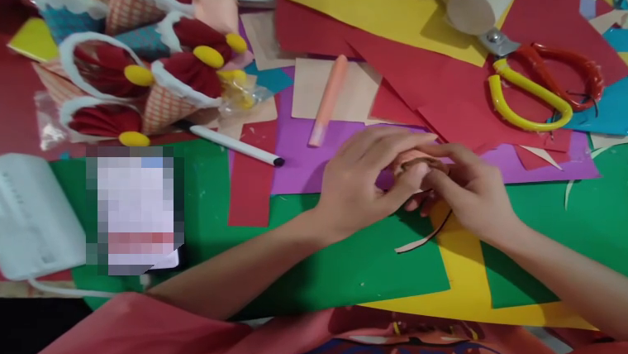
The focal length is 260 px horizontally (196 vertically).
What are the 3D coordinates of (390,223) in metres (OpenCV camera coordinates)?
(0.077, 0.062, 0.257)

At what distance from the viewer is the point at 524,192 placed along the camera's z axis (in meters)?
0.220

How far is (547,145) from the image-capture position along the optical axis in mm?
224

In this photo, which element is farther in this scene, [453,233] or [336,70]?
[336,70]

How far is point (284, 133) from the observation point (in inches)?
12.20

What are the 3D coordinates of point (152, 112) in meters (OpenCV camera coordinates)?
(-0.134, -0.071, 0.310)

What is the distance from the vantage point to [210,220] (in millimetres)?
316

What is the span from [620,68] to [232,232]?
46.1cm

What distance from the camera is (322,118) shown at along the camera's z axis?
0.972 feet

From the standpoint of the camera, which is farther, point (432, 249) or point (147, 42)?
point (147, 42)

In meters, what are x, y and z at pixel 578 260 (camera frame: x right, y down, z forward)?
(0.222, 0.090, 0.159)

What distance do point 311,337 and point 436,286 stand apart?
0.135 metres

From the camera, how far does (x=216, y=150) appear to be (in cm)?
32.9

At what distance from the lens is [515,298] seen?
20.4cm

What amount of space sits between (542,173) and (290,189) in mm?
261

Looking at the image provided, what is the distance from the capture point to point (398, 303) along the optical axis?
0.239 metres

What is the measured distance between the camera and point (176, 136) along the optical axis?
34.1 centimetres

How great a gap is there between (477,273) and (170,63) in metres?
0.368

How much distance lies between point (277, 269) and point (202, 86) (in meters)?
0.225

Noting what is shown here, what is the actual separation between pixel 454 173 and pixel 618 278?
196 millimetres
